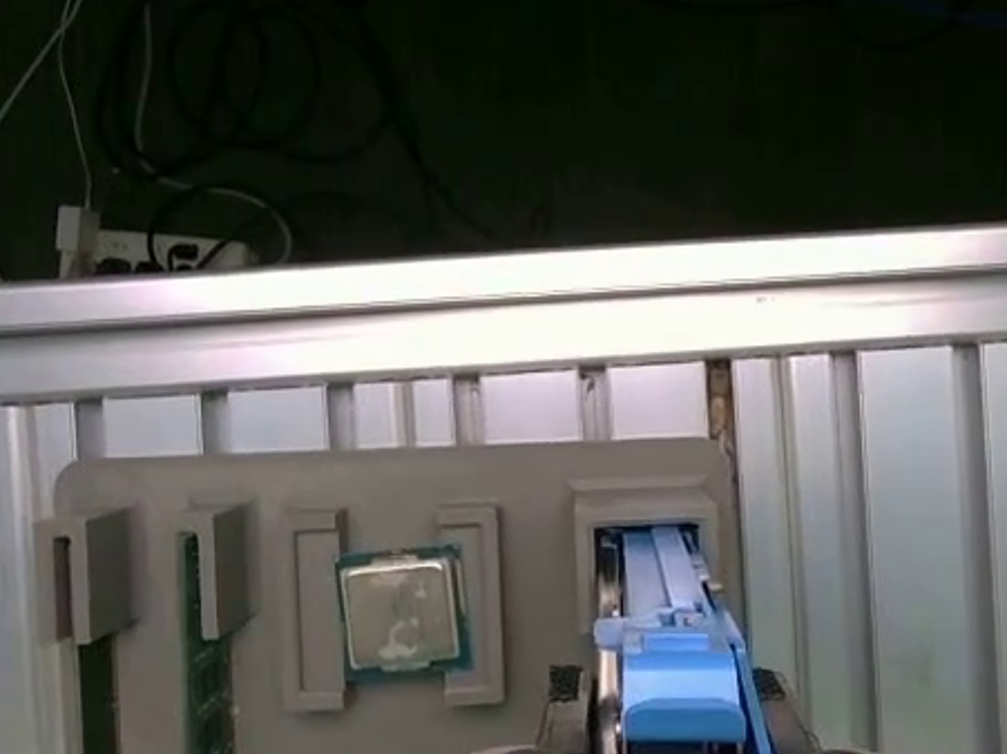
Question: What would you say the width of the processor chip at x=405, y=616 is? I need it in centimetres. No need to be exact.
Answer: 4 centimeters

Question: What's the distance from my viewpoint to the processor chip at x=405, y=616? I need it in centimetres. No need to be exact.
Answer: 26 centimeters

